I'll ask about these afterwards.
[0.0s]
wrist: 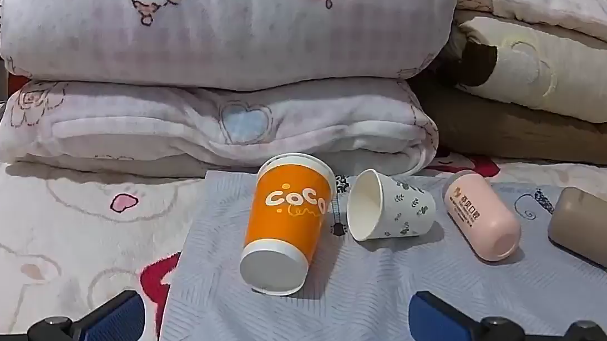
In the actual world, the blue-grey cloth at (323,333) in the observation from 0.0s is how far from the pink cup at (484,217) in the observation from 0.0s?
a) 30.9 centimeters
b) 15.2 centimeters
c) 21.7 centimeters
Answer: c
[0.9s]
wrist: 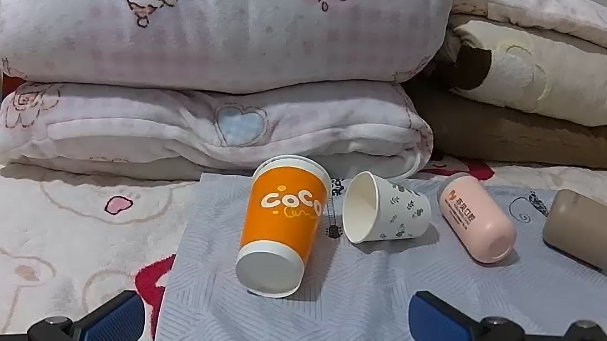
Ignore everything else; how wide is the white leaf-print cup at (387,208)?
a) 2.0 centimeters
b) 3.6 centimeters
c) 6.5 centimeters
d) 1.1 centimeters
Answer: c
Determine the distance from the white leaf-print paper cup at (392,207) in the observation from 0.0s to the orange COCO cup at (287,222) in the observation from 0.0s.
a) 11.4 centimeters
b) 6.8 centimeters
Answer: a
